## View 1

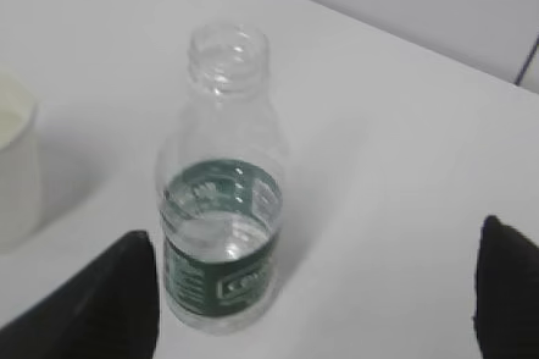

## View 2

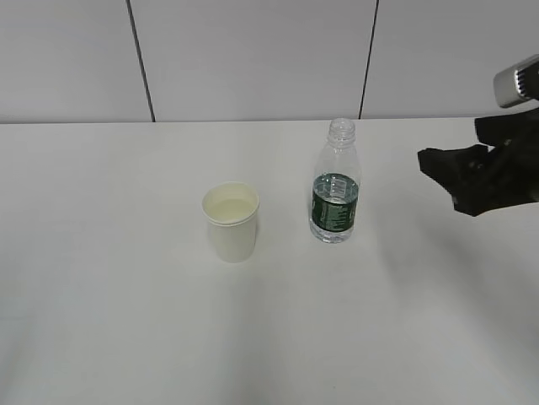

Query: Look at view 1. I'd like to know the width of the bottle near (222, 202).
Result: ~5.5 cm
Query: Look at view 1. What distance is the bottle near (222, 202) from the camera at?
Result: ~25.7 cm
